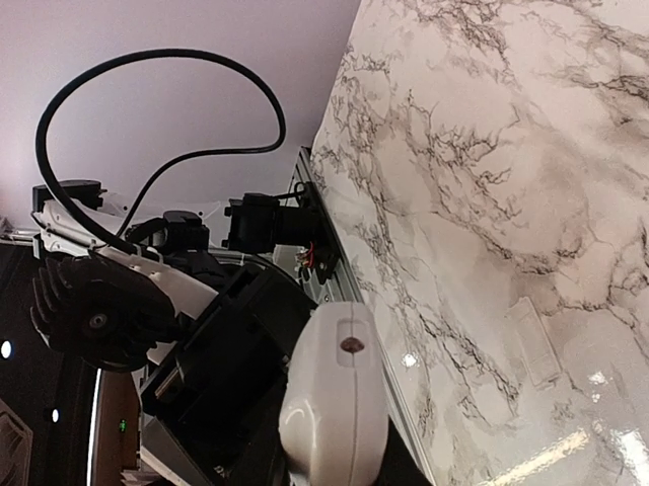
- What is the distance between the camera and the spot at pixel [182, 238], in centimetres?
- approx. 26.9 cm
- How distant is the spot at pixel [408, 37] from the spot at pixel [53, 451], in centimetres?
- approx. 480.9 cm
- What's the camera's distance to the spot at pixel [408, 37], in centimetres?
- approx. 34.2 cm
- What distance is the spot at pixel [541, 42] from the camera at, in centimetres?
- approx. 17.9 cm
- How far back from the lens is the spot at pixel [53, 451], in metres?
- approx. 2.748 m
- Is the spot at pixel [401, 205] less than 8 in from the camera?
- no
